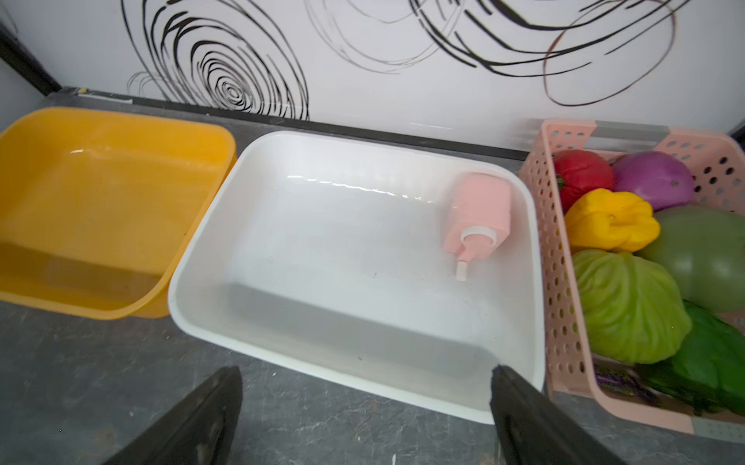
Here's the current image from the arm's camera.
Operator: Should a person facing the camera turn left to look at the white box located at [177, 297]?
Robot: no
Operator: Would the pink basket located at [565, 322] get closer to the centre if the camera's view shifted left?
Robot: no
